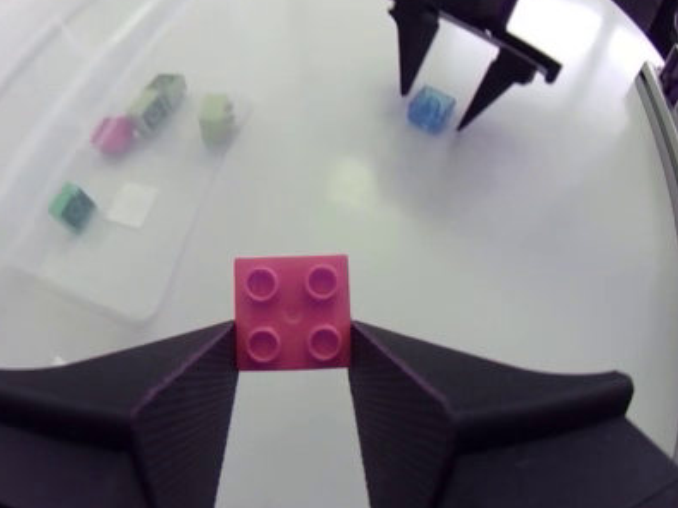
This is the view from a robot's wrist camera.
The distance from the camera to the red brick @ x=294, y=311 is four inches.
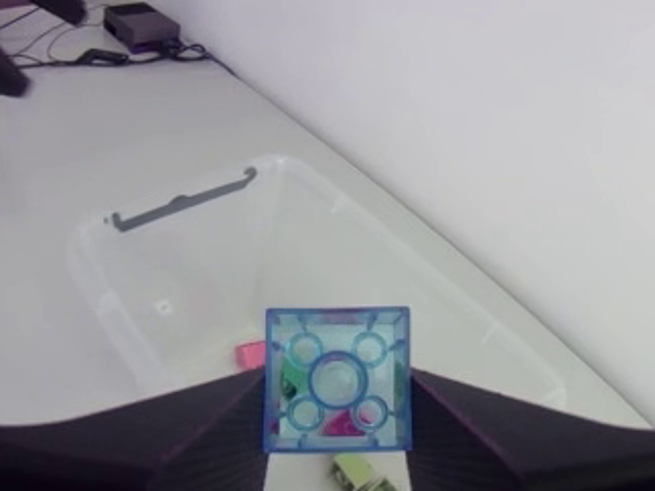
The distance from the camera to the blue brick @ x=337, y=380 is four inches.
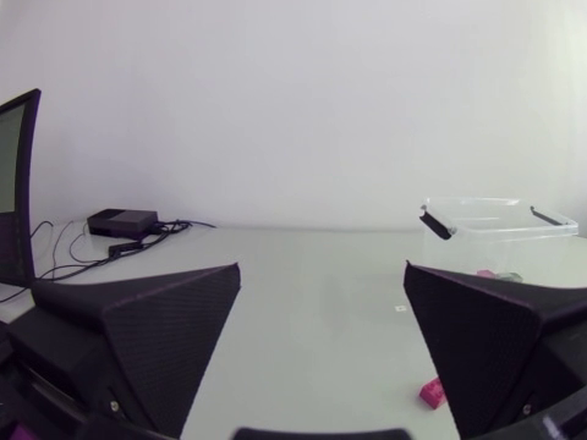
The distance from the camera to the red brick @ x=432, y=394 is ten inches.
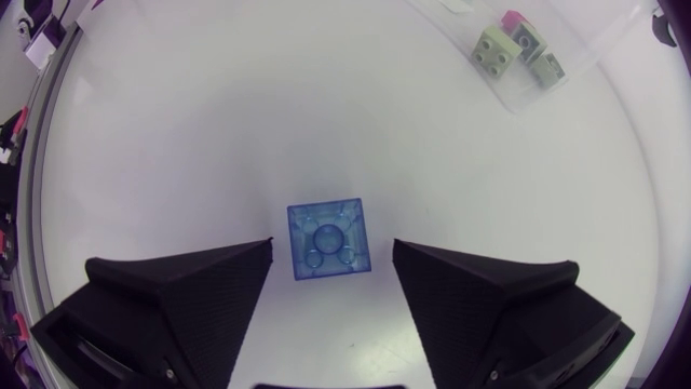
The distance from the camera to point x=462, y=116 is six inches.
